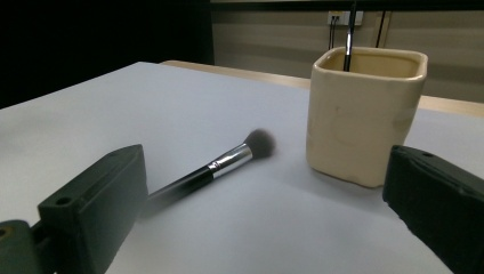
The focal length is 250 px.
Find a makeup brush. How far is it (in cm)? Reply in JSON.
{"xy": [256, 148], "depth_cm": 27.5}
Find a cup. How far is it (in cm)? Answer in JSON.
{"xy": [363, 99], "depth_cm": 18.7}
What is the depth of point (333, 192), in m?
0.23
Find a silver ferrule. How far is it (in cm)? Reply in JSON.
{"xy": [238, 156], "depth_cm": 26.7}
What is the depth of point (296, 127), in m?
0.33
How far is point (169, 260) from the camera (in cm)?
18.7
